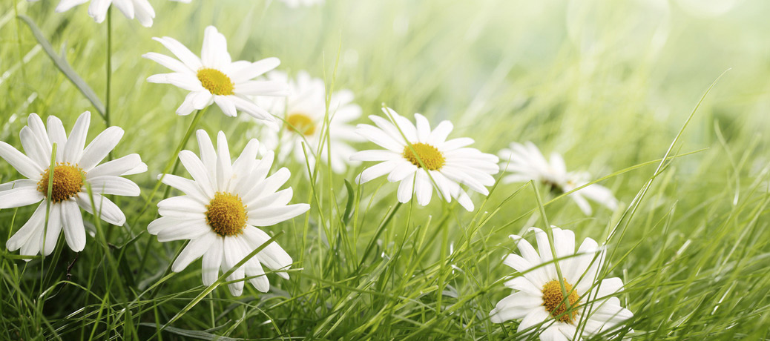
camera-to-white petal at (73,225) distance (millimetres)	213
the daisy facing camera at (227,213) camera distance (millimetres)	226
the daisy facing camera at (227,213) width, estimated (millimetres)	49
